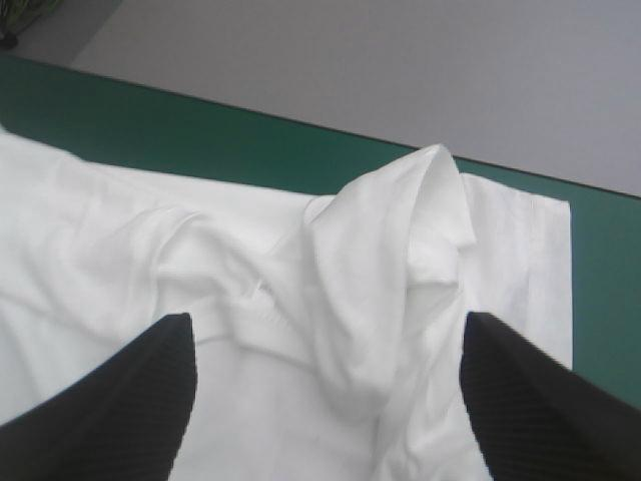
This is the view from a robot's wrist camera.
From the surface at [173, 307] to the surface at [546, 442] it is 285 millimeters.
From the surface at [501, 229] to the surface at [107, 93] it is 361 millimeters.
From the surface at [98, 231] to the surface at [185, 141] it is 98 millimeters.
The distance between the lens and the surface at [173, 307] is 331 millimeters.
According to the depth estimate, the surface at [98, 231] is 367 millimeters from the camera.
